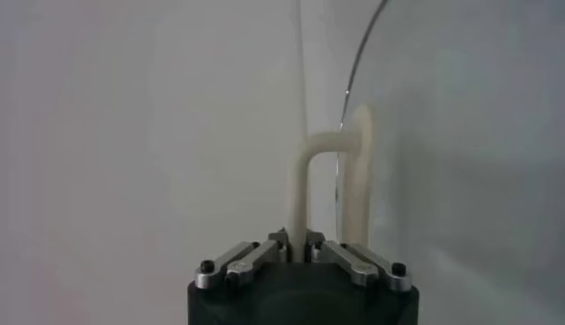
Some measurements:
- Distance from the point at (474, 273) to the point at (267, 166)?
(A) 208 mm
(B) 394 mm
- (B)
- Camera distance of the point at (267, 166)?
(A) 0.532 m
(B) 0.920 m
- (A)
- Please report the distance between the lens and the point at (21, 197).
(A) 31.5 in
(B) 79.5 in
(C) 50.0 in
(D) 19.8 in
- (D)
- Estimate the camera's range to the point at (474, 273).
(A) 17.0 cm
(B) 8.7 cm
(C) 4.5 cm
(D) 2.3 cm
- (A)
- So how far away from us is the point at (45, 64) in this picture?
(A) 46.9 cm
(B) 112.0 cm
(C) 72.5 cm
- (A)
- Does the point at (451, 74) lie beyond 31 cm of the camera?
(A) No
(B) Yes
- (A)
